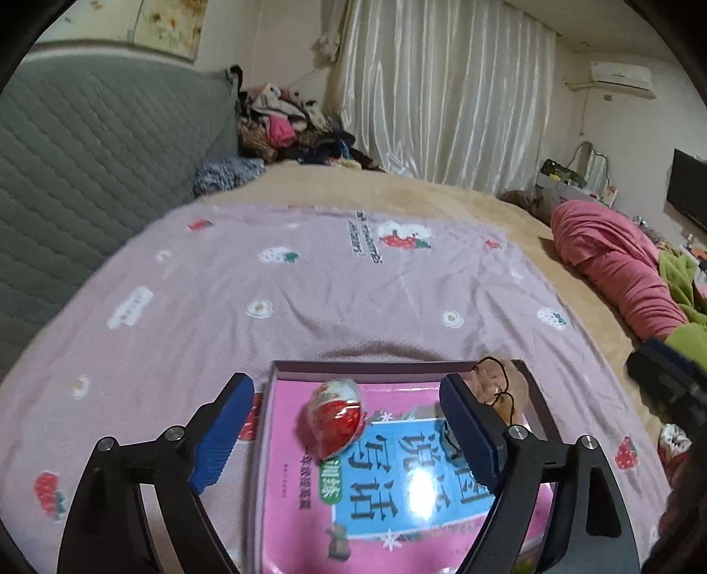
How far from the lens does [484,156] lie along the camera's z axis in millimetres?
2161

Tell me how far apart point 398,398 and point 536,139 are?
3207mm

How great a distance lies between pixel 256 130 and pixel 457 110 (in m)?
1.801

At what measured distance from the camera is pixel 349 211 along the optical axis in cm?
68.2

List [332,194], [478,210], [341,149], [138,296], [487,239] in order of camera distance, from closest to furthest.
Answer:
[138,296] < [487,239] < [332,194] < [478,210] < [341,149]

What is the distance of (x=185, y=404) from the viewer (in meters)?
0.232

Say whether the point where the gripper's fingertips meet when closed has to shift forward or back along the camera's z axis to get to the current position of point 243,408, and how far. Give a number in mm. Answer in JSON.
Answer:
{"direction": "back", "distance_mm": 29}

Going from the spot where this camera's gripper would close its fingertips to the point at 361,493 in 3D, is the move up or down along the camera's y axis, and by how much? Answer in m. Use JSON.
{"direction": "down", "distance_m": 0.130}

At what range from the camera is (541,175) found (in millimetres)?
2196

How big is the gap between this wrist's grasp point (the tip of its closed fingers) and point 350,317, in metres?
0.232

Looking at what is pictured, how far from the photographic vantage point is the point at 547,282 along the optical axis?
1.700ft

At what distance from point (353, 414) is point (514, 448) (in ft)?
0.532

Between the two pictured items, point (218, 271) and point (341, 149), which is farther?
point (341, 149)

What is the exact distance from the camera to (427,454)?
0.226 m

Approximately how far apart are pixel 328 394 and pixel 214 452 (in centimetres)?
15.4

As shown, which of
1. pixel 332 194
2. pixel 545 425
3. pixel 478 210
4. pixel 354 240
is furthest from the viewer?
pixel 478 210

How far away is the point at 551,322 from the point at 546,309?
4.4 cm

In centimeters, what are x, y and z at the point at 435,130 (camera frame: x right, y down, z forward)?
(76.4, -152.0, 199.0)

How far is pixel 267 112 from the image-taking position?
1.293 m

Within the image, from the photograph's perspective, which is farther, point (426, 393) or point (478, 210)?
point (478, 210)

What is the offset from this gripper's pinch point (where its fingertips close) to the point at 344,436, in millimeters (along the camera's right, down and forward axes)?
(-3, 74, 73)

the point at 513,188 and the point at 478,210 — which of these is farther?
the point at 513,188

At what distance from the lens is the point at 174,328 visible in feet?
1.004

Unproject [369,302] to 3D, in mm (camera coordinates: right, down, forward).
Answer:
(29, 0, 391)

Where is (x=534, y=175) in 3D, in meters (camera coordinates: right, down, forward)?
(2.061, -1.414, 2.273)

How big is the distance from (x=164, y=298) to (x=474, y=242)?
27.12 inches

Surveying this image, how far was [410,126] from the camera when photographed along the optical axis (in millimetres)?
1940
